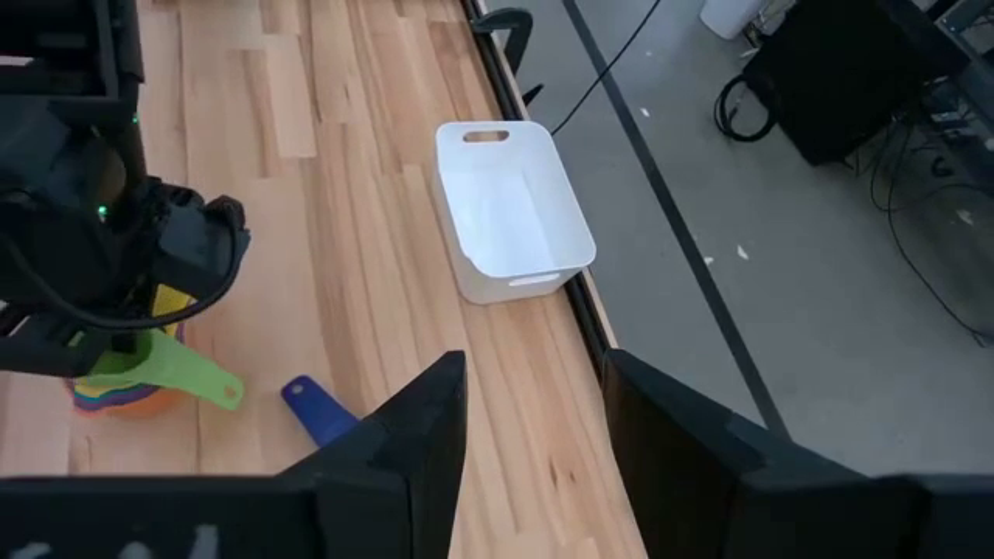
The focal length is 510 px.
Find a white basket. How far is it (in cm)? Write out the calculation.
Pixel: (519, 239)
Opposite edges: (487, 122), (534, 295)
Size in pixels = √((534 − 487)² + (295 − 122)²) = 179 px
Real size ≈ 20.6 cm
Depth = focal length × real size / size in pixels = 510 × 20.6 / 179 = 58.7 cm
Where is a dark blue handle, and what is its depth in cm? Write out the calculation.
Pixel: (326, 418)
Opposite edges: (302, 423), (329, 396)
Size in pixels = √((329 − 302)² + (423 − 396)²) = 38 px
Real size ≈ 3.2 cm
Depth = focal length × real size / size in pixels = 510 × 3.2 / 38 = 42.9 cm
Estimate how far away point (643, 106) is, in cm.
214.8
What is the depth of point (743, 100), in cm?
233.6
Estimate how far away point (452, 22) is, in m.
0.759
